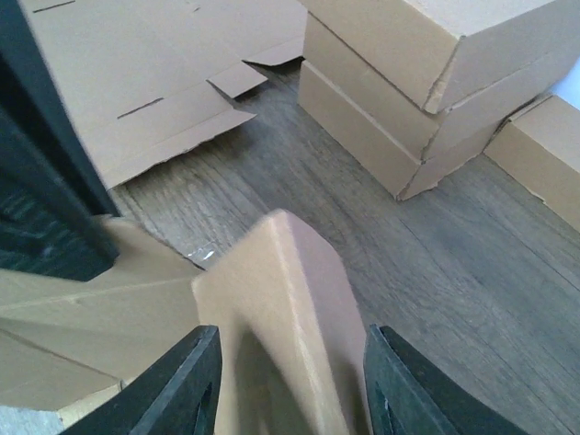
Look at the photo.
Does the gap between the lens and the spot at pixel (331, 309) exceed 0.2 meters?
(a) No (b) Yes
a
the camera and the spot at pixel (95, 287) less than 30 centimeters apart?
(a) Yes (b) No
a
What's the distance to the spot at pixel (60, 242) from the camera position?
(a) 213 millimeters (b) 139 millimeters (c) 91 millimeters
c
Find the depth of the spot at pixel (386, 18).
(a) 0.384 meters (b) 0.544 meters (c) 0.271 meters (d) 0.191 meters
c
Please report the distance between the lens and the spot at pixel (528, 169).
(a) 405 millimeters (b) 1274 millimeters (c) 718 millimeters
a
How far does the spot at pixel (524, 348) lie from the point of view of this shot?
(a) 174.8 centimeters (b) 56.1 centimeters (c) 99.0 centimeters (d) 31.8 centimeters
d
